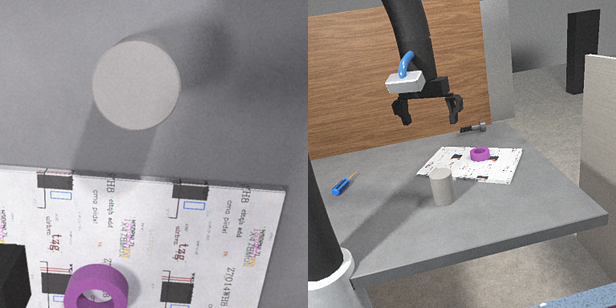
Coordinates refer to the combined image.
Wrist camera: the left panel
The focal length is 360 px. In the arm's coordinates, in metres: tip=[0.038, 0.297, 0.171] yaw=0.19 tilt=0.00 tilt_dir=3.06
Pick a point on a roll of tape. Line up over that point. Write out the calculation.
Roll of tape: pixel (98, 281)
Going straight down, the gripper lands at: (165, 122)
Offset right in the image ~ -0.051 m
Offset up in the image ~ -0.129 m
Image right, in the arm's axes = (cos(yaw), sin(yaw)) = (cos(0.19), sin(0.19)) = (0.982, 0.189)
Image up, in the arm's axes = (-sin(yaw), cos(yaw)) = (-0.189, 0.982)
Move = offset right * image right + offset up * image up = -0.051 * (0.982, 0.189) + (-0.129) * (-0.189, 0.982) = (-0.026, -0.136) m
Goal = tip + move = (0.038, 0.297) + (-0.026, -0.136) = (0.012, 0.161) m
Length of the move = sqrt((-0.026)**2 + (-0.136)**2) = 0.138 m
Lined up already (within 0.02 m)? 0.138 >= 0.02, so no
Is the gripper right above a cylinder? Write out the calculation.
Cylinder: pixel (136, 83)
Going straight down, the gripper lands at: (165, 122)
Offset right in the image ~ -0.019 m
Offset up in the image ~ 0.041 m
Image right, in the arm's axes = (cos(yaw), sin(yaw)) = (cos(0.19), sin(0.19)) = (0.982, 0.189)
Image up, in the arm's axes = (-sin(yaw), cos(yaw)) = (-0.189, 0.982)
Move = offset right * image right + offset up * image up = -0.019 * (0.982, 0.189) + 0.041 * (-0.189, 0.982) = (-0.026, 0.037) m
Goal = tip + move = (0.038, 0.297) + (-0.026, 0.037) = (0.012, 0.334) m
Length of the move = sqrt((-0.026)**2 + 0.037**2) = 0.045 m
Lined up (within 0.02 m)? 0.045 >= 0.02, so no
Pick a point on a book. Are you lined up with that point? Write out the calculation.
Book: pixel (131, 233)
Going straight down, the gripper lands at: (165, 122)
Offset right in the image ~ -0.025 m
Offset up in the image ~ -0.094 m
Image right, in the arm's axes = (cos(yaw), sin(yaw)) = (cos(0.19), sin(0.19)) = (0.982, 0.189)
Image up, in the arm's axes = (-sin(yaw), cos(yaw)) = (-0.189, 0.982)
Move = offset right * image right + offset up * image up = -0.025 * (0.982, 0.189) + (-0.094) * (-0.189, 0.982) = (-0.007, -0.097) m
Goal = tip + move = (0.038, 0.297) + (-0.007, -0.097) = (0.031, 0.200) m
Length of the move = sqrt((-0.007)**2 + (-0.097)**2) = 0.097 m
Lined up (within 0.02 m)? 0.097 >= 0.02, so no
